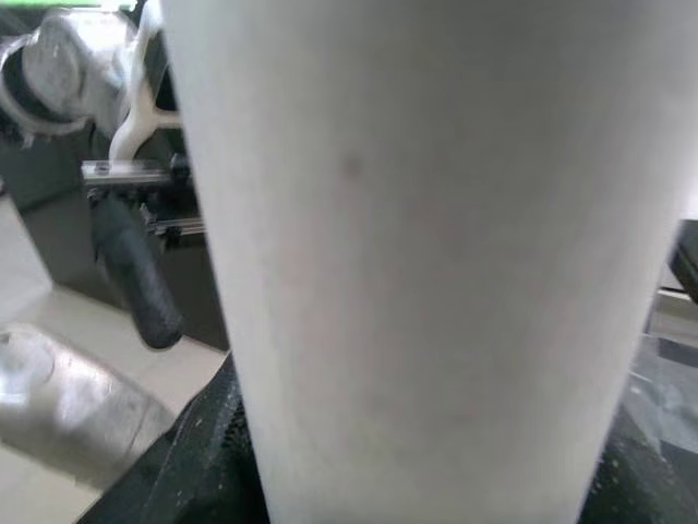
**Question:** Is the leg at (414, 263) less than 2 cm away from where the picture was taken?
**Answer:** no

